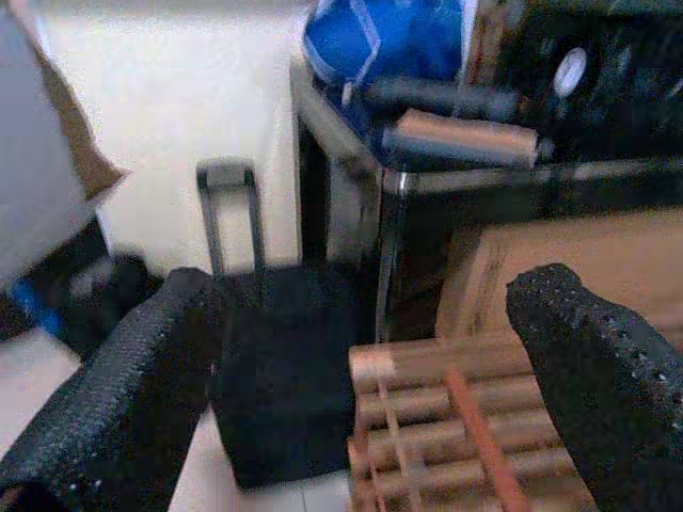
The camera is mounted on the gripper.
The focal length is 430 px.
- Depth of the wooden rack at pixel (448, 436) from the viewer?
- I'd say 427 millimeters.
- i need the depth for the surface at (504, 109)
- Approximately 527 millimeters.
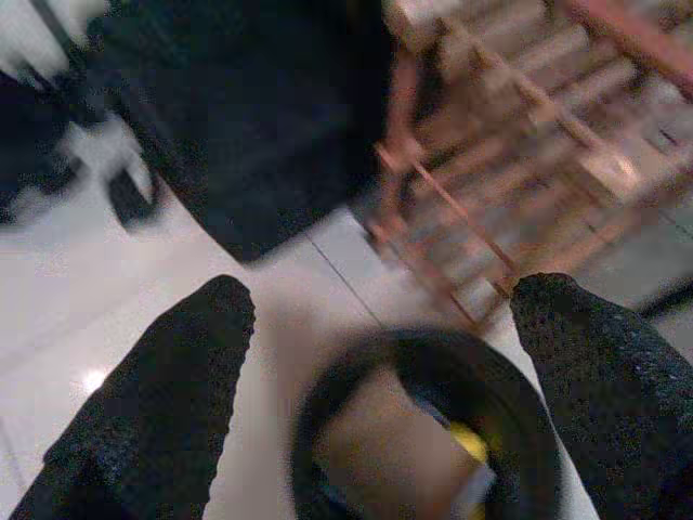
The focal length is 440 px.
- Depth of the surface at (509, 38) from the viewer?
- I'd say 345 millimeters.
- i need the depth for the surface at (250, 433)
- Approximately 602 millimeters.
